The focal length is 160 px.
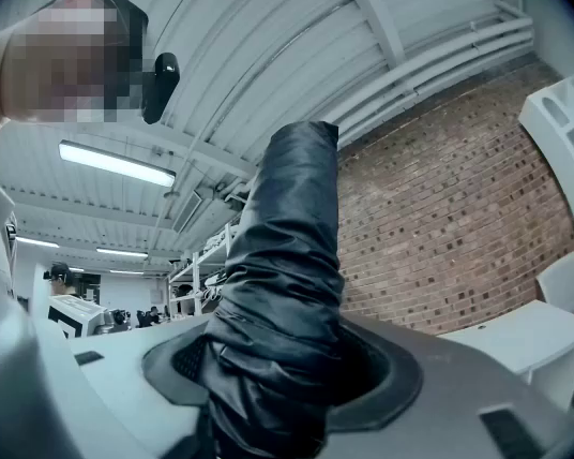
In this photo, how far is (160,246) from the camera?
10.760ft

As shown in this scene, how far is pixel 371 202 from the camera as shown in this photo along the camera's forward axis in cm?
126.8

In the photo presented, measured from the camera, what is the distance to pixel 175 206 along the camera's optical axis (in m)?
2.265

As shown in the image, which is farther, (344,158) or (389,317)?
(344,158)

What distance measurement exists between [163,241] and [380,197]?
4123 mm

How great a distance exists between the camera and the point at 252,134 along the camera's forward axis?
60.84 inches

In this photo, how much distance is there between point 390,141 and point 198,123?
1.762 meters

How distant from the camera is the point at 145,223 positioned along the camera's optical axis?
218.5 cm

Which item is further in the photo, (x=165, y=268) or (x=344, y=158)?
(x=165, y=268)

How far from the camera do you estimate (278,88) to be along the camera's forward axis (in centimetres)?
115.4

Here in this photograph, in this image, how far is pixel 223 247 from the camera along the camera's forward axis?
144.0 centimetres

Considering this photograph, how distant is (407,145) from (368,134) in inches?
15.07

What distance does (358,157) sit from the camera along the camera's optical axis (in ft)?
4.555

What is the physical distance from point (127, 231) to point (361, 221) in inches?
156.11

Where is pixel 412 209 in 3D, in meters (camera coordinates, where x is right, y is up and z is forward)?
(0.944, 0.153, 1.047)

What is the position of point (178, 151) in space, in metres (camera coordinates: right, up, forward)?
(-1.022, 0.749, 1.268)

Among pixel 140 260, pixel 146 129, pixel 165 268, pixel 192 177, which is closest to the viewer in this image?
pixel 146 129

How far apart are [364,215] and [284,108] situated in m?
1.233

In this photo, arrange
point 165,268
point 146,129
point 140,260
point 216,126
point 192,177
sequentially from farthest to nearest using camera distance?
point 165,268 > point 140,260 > point 192,177 > point 216,126 > point 146,129

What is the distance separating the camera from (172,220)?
259.2 cm

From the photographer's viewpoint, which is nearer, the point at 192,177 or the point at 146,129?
the point at 146,129

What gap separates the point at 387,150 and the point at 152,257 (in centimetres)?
474.6

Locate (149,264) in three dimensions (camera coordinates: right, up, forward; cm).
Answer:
(-336.8, -84.1, 314.8)
